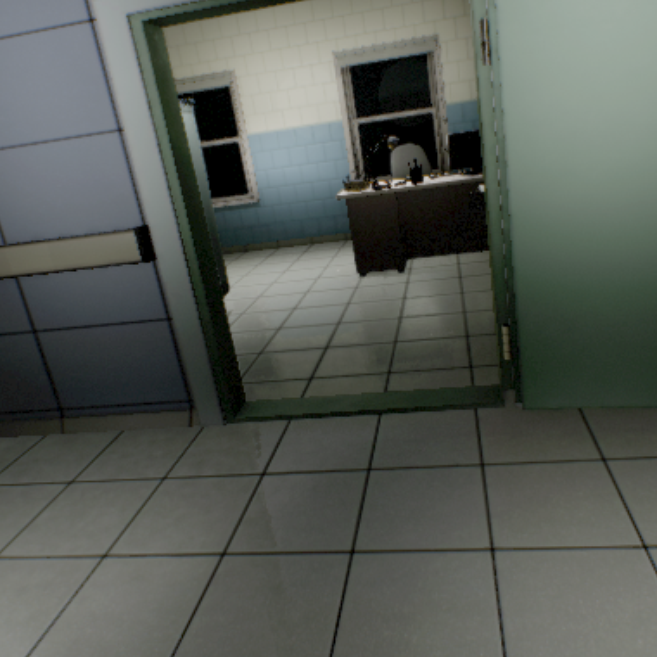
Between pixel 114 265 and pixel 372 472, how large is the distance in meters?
1.67

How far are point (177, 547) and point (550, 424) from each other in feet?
5.67

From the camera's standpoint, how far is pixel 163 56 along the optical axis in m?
2.66

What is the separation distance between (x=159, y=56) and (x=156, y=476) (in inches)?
79.7

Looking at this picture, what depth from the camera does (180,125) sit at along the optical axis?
2.78 meters

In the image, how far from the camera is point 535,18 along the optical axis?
6.83ft

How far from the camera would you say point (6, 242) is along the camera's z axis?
3.05m

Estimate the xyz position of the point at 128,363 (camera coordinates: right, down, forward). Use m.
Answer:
(-1.10, 0.19, 3.18)

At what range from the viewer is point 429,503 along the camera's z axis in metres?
2.24

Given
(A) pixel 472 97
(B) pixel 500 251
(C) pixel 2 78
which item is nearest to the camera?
(B) pixel 500 251

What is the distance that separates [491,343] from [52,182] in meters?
2.72

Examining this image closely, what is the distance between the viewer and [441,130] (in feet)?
22.9

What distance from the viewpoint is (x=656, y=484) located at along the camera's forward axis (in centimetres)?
209

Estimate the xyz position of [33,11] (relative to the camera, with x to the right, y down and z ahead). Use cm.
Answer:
(-136, -148, 258)

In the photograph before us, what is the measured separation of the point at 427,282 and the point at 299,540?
3.38 meters

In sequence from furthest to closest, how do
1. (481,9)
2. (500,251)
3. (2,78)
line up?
(2,78)
(500,251)
(481,9)

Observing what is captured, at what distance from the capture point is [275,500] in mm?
2443

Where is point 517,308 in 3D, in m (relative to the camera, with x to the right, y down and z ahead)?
(0.89, -0.10, 2.53)

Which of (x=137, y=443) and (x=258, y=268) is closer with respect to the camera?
(x=137, y=443)

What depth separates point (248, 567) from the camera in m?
2.10

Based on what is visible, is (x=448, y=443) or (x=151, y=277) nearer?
(x=448, y=443)

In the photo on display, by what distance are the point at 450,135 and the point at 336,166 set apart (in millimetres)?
2559

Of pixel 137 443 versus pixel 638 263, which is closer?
pixel 638 263
